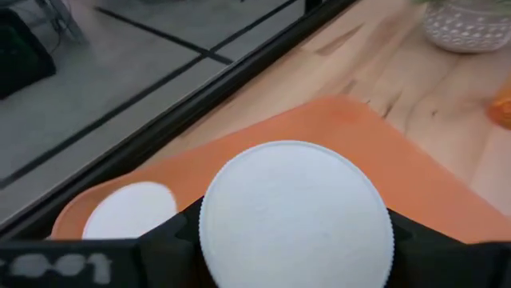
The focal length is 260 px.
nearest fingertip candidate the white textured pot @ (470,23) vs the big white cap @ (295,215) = the big white cap
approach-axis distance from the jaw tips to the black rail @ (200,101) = 173 mm
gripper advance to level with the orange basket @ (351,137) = 55 mm
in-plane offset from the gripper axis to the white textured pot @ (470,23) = right by 208 mm / up by 84 mm
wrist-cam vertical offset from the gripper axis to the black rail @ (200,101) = up by 8 mm
